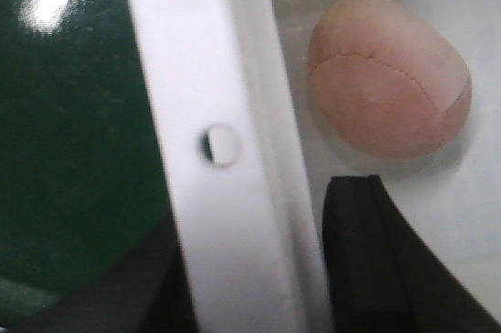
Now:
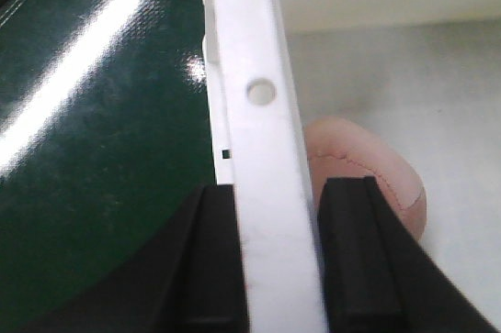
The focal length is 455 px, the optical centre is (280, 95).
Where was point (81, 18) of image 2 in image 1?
out of view
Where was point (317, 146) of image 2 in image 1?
[340, 40]
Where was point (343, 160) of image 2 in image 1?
[370, 61]
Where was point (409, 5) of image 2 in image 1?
out of view
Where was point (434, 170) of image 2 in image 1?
[486, 35]
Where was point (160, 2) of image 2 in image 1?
out of view
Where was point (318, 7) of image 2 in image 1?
out of view
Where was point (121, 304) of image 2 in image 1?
on the gripper
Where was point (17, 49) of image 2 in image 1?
out of view
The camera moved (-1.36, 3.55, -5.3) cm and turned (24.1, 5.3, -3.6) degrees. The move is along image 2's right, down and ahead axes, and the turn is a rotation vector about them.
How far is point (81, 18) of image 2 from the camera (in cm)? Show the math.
Match in image 1: out of view, so can't triangulate
Depth by eye ≈ 36.5 cm
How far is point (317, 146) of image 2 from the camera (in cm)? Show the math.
Match in image 1: (340, 40)
Lens distortion: small
With the camera's turn undone = (340, 40) rotated by (-24.1, -5.3, 3.6) degrees = (296, 238)
Disparity in y = 238 − 146 = 92 px
Pixels from centre = 238 − 95 = 143 px
Depth = (focal length × move down − pixels from centre × move ahead) / disparity = (455 × 3.55 − 143 × (-5.3)) / 92 = (1615.25 − (-757.9)) / 92 = 2373.15 / 92 = 25.8 cm
